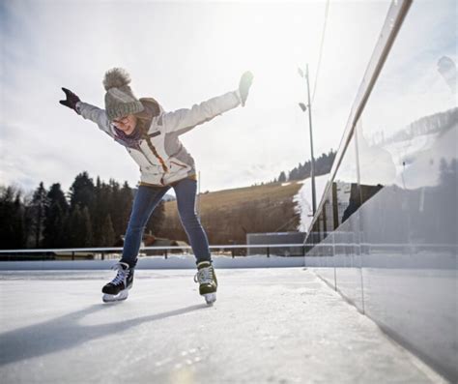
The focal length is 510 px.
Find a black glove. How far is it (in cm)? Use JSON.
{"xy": [245, 85], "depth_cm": 312.3}
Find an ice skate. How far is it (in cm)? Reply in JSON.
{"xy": [207, 281], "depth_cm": 305.9}
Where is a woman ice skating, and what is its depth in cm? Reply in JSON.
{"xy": [156, 166], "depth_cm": 333.9}
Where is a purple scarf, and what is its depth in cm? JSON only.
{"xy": [128, 137], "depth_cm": 322.5}
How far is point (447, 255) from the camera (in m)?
1.713
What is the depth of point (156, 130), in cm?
323.1
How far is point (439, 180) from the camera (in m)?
1.734
